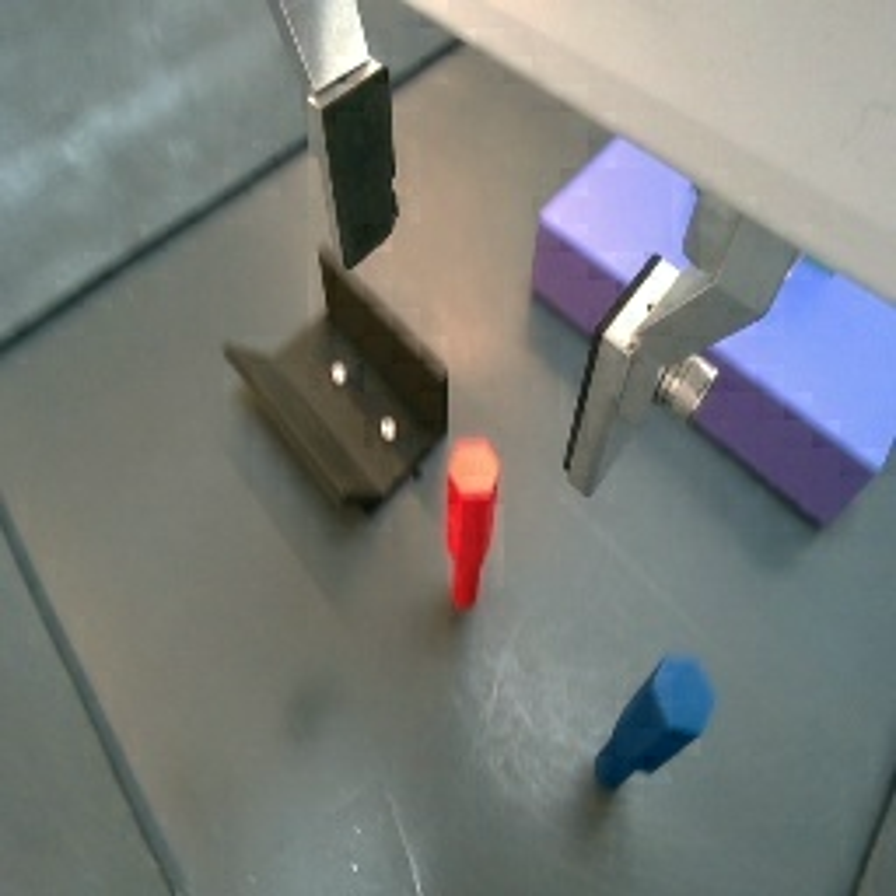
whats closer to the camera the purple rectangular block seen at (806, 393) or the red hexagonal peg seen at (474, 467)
red hexagonal peg
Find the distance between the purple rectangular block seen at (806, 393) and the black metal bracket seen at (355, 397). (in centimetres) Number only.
27.6
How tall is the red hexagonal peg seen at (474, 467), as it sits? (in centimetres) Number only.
10.1
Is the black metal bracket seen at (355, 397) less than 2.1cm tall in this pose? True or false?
false
